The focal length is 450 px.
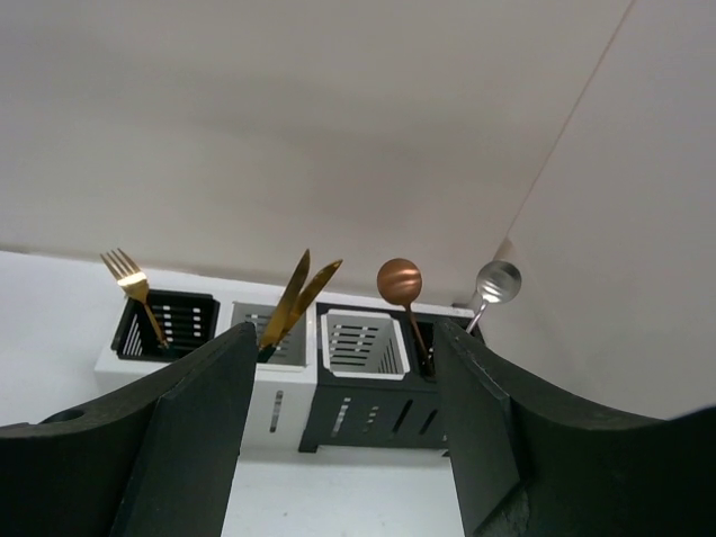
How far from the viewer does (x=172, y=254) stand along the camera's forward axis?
0.633 meters

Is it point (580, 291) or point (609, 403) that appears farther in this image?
point (580, 291)

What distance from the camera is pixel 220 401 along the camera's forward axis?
109 millimetres

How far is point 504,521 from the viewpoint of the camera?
0.077 m

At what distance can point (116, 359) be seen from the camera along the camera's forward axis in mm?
374

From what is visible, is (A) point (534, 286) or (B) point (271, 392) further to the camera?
(A) point (534, 286)

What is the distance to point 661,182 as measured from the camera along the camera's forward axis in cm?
40.7

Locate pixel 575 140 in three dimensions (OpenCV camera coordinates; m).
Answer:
(0.259, -0.153, 0.525)

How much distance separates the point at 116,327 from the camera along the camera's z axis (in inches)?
15.66

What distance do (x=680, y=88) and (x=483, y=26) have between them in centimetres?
19.7

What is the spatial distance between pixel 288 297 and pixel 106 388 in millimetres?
180

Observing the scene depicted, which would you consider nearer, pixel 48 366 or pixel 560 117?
pixel 48 366

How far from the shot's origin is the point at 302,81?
49.1cm

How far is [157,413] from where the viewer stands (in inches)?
3.04

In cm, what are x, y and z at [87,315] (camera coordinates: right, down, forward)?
(-33.9, 5.9, 55.4)

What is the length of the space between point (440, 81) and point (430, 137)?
0.068 meters

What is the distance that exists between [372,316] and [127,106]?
0.358m

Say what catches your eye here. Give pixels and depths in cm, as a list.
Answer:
- end black box [167, 323]: 45.9 cm
- gold fork [131, 275]: 42.5 cm
